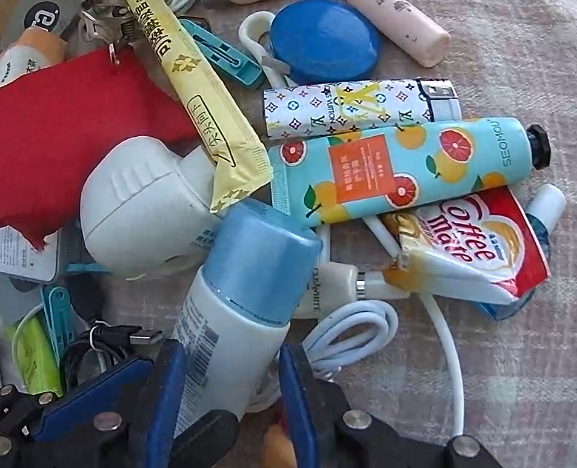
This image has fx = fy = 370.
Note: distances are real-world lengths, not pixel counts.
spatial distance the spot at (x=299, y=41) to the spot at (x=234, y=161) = 6.8 cm
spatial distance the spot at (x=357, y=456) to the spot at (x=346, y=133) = 11.4 cm
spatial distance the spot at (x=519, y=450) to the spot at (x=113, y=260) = 18.7 cm
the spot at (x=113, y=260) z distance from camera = 13.7 cm
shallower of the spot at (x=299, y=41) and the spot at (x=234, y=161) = The spot at (x=234, y=161)
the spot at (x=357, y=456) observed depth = 7.0 cm
